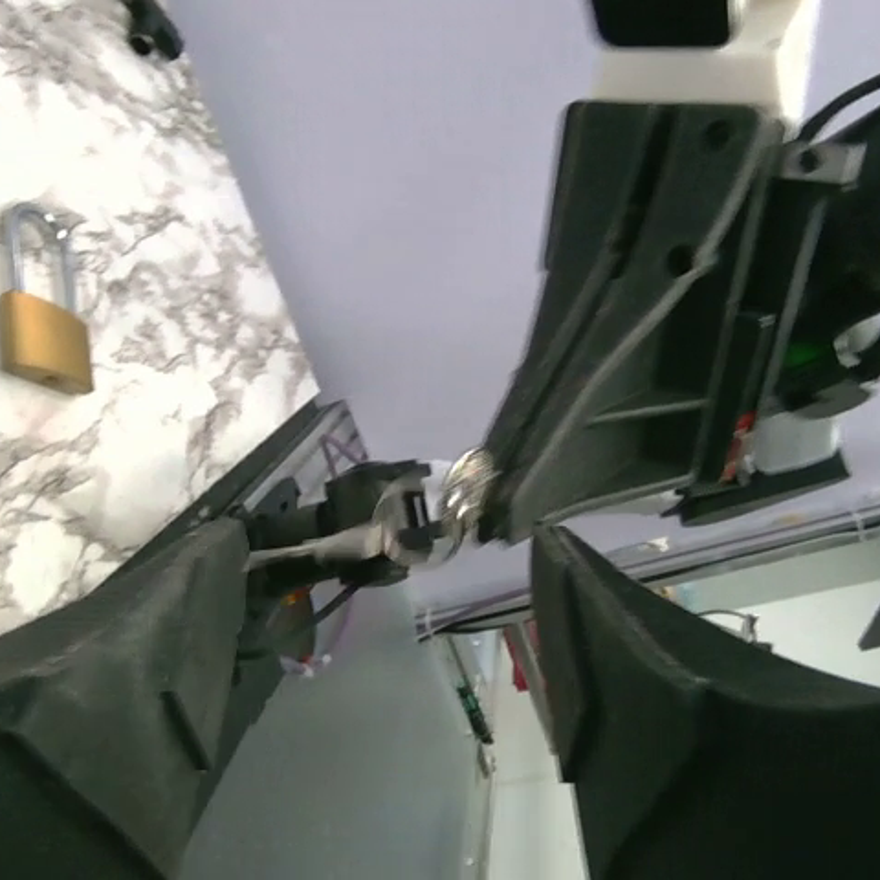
Is the brass padlock out of reach for the gripper fingertips if they can only go 20 cm in a straight line? Answer in JSON.
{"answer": true}
Give the sideways direction in the photo in which the silver shackle must be moved to align with the gripper. Answer in JSON.
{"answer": "right"}
